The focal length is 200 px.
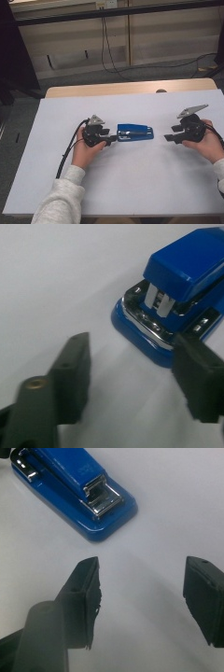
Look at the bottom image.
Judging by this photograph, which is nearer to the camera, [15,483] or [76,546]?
[76,546]

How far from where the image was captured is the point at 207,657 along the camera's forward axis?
11.1cm

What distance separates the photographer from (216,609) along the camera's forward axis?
0.233ft

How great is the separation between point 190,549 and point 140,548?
36mm

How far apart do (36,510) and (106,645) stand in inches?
5.03

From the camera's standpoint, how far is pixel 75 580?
0.08 metres

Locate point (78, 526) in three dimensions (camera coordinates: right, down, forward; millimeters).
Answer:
(-25, -25, 156)

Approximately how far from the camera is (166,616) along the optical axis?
0.12 m

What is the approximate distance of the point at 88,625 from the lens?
0.07 m

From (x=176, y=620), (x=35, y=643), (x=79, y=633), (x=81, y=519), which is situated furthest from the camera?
(x=81, y=519)

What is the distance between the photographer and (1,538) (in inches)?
6.75

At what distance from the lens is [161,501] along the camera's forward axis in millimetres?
167

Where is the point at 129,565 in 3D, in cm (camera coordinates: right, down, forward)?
(1.3, 0.4, 14.4)

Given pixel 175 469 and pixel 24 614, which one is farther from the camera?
pixel 175 469

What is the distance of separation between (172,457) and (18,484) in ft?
0.49

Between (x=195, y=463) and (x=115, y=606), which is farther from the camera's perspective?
(x=195, y=463)

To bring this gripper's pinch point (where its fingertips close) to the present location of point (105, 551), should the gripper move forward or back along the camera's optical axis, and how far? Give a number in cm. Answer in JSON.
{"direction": "forward", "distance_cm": 4.0}

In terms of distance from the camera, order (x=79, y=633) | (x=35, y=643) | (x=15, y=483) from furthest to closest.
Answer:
(x=15, y=483), (x=79, y=633), (x=35, y=643)

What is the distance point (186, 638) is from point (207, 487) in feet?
0.41

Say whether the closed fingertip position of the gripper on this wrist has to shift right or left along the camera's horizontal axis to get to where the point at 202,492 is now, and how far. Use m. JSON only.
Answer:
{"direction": "right", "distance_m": 0.061}

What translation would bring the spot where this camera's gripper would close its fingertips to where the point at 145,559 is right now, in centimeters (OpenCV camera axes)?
(0.8, -0.7, 3.3)

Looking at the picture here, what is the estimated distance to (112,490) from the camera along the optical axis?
0.519 ft

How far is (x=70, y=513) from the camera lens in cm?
16.1

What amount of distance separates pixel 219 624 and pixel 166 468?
0.516ft

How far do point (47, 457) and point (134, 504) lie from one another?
0.256 ft

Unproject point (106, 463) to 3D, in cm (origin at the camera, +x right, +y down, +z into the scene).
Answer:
(-0.5, -9.4, 19.8)

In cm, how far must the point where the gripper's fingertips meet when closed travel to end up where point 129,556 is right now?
3.7
